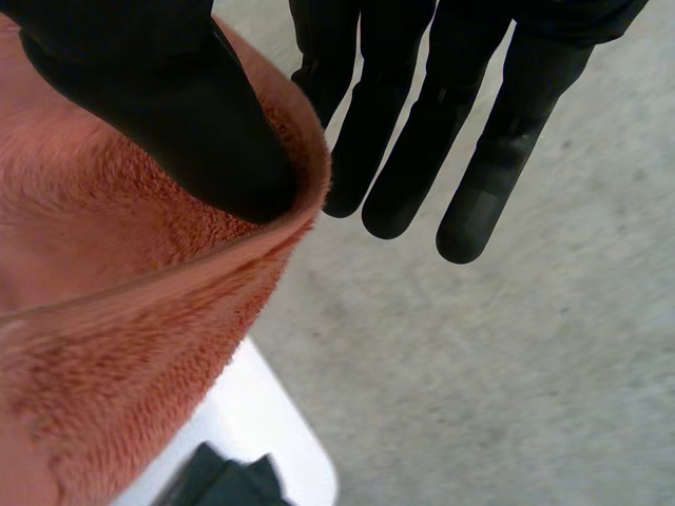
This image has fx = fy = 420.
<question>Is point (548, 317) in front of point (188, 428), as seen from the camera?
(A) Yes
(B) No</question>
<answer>(B)</answer>
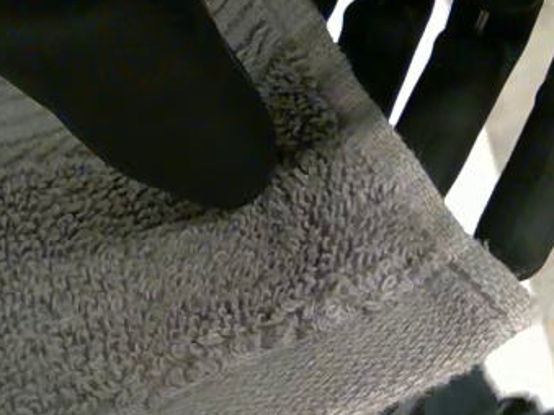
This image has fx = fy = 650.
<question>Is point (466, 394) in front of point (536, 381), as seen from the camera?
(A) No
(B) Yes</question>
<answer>(B)</answer>
